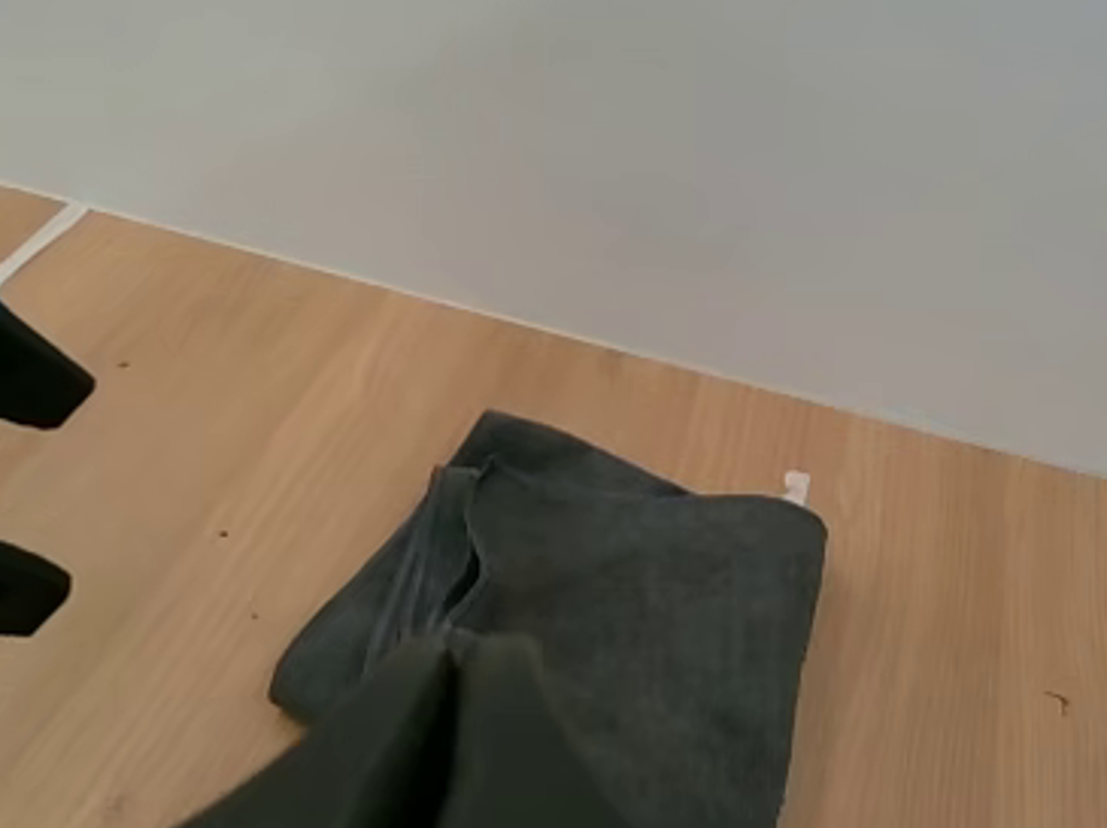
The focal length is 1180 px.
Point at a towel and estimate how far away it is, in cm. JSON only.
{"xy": [611, 599], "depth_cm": 48.8}
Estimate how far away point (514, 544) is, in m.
0.51
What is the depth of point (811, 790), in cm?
44.9
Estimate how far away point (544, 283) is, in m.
0.64
